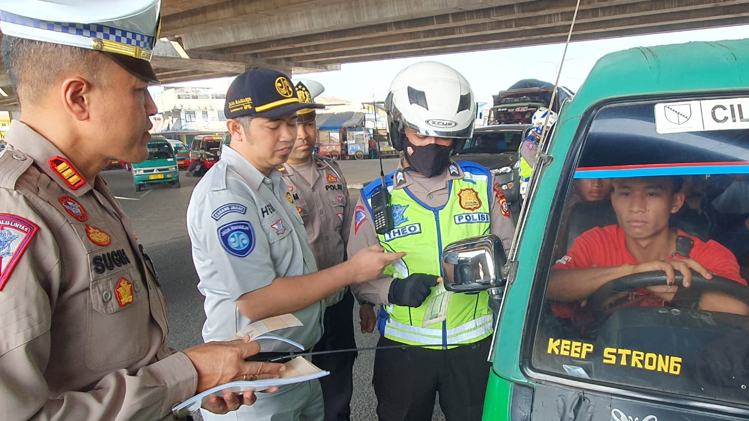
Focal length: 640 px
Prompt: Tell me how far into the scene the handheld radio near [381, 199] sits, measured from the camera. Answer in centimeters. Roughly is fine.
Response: 189 cm.

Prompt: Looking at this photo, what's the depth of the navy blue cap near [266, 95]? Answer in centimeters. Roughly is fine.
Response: 177 cm.

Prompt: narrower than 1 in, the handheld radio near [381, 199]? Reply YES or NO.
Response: NO.

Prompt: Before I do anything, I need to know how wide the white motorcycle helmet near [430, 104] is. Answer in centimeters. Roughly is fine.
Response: 26 cm.

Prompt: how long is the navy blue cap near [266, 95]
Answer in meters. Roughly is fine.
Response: 0.28 m.

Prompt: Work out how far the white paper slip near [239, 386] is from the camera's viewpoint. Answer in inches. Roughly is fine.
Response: 50 in.

